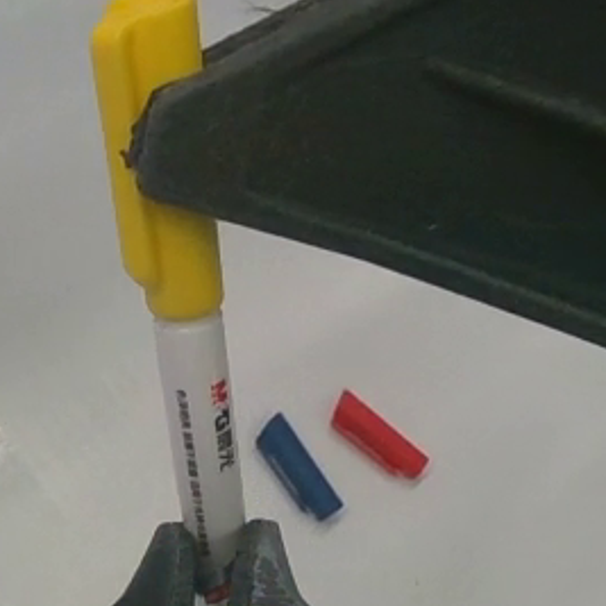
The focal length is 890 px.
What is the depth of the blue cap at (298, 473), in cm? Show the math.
True span: about 3.9 cm
Edge pixels: (266, 426), (328, 516)
Span in the image = sqrt((328 - 266)^2 + (516 - 426)^2) = 109 px
Depth = focal length * true span / span in the image = 890 * 3.9 / 109 = 31.8 cm
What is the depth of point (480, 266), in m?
0.108
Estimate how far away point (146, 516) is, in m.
0.304
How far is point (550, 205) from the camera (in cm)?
10.6
